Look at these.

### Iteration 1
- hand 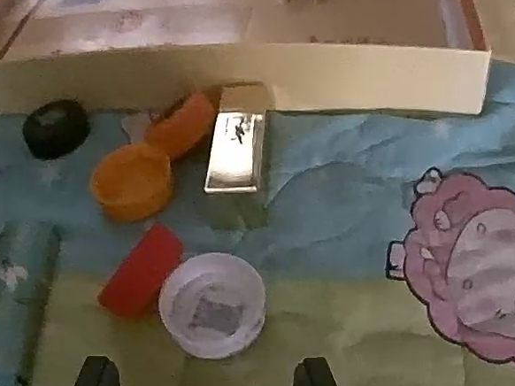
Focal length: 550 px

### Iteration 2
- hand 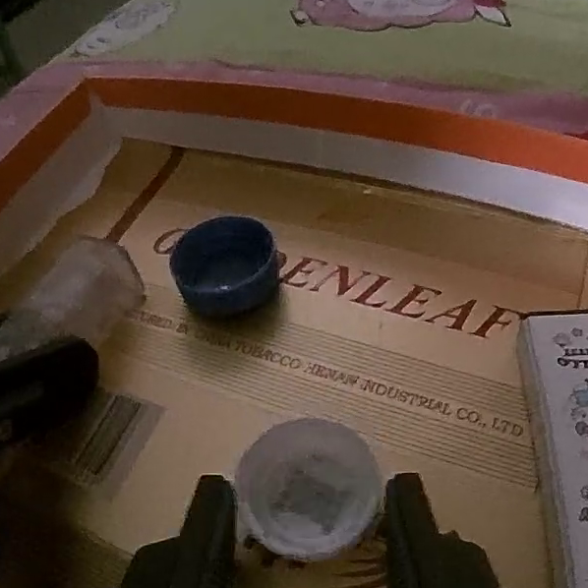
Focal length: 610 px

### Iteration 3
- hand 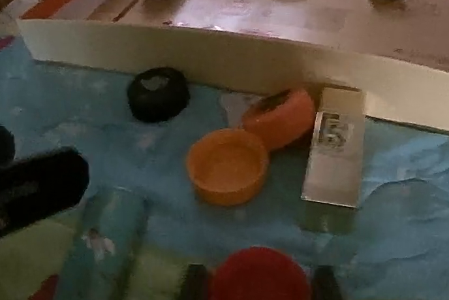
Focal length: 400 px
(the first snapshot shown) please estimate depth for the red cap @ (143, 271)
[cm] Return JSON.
{"result_cm": 15.4}
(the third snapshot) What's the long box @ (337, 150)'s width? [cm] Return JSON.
{"result_cm": 1.9}
